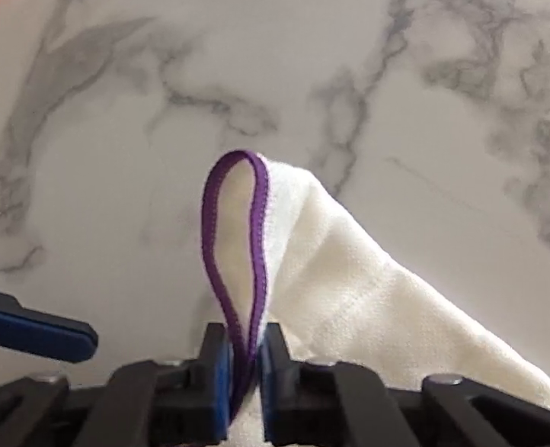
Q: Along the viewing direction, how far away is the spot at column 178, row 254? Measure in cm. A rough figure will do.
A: About 25 cm
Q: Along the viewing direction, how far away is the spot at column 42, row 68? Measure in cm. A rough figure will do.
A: About 32 cm
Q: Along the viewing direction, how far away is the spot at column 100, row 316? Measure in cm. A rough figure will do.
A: About 25 cm
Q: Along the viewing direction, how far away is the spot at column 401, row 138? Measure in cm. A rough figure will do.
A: About 25 cm
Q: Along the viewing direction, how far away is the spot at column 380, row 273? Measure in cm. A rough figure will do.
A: About 21 cm
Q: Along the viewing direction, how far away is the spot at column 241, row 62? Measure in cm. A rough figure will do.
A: About 28 cm
